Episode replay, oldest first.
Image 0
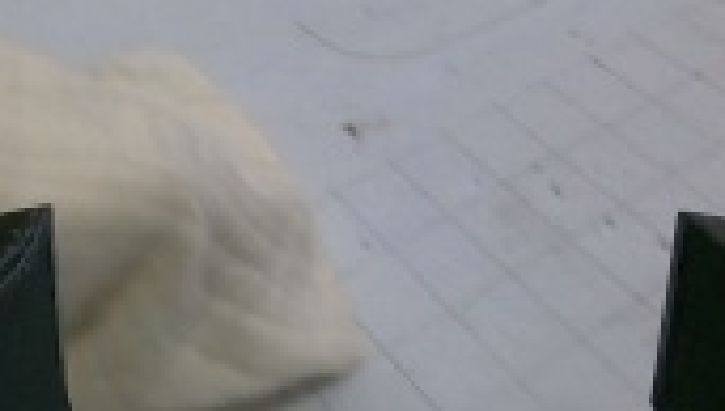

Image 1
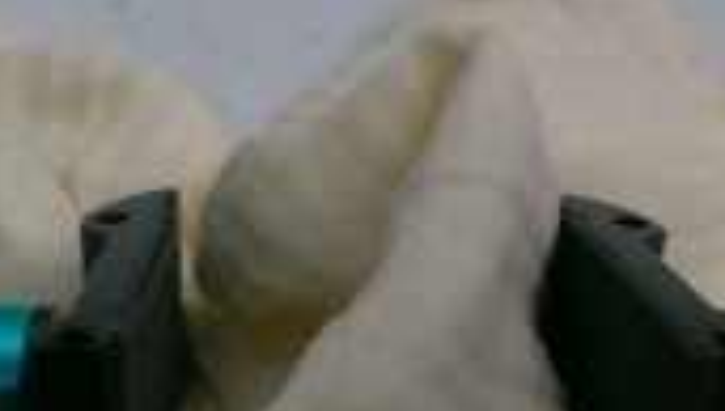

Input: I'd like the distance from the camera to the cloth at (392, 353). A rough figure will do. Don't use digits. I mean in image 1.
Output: Eight centimetres
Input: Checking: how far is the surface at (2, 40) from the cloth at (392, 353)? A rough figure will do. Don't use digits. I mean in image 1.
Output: Eleven centimetres
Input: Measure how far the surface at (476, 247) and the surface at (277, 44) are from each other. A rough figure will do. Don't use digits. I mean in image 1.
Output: Nine centimetres
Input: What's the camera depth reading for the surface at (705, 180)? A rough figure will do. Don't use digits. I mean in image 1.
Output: Fifteen centimetres
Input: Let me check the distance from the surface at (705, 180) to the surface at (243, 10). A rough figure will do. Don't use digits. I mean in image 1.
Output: Nine centimetres
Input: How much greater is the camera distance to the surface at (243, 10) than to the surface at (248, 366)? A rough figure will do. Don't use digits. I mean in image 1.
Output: Seven centimetres
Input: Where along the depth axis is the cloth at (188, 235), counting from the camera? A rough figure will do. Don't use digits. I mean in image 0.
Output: Fifteen centimetres
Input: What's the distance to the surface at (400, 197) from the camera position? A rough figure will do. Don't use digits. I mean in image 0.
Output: Twenty-five centimetres
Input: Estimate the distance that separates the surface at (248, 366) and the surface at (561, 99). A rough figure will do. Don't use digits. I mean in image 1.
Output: Seven centimetres
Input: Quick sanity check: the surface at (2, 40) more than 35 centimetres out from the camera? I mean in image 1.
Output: No
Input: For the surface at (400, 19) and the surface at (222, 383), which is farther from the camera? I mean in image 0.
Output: The surface at (400, 19)
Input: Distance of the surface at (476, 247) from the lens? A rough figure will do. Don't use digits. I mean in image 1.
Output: Nine centimetres
